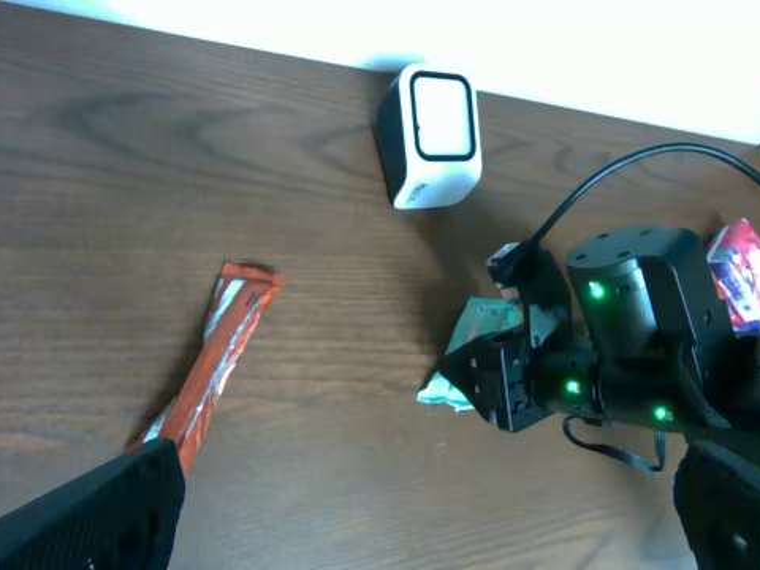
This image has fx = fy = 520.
How must the packet at (483, 319) translate in the camera frame (left/right, up/down, forward/back) to arrive where the scanner at (436, 117) is? I need it in meters. 0.045 m left, 0.192 m up, 0.002 m forward
If the bar at (211, 372) stays put, which way does the packet at (483, 319) go to reach it, right or left? left
To reach the bar at (211, 372), which vertical direction in the picture must the scanner at (436, 117) travel? down
